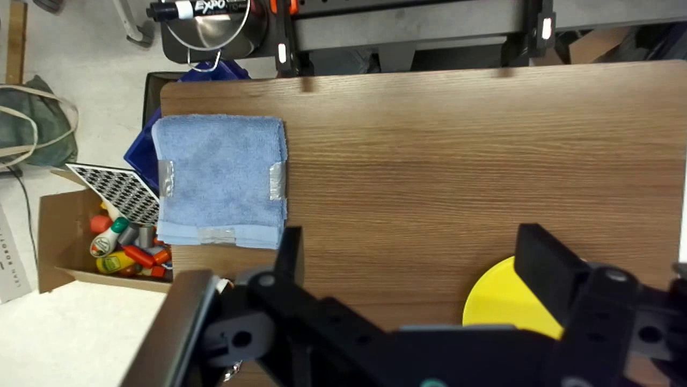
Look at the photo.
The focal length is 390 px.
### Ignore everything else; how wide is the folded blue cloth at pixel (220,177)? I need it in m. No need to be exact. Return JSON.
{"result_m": 0.17}

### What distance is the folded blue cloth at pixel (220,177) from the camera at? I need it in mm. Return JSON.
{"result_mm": 488}

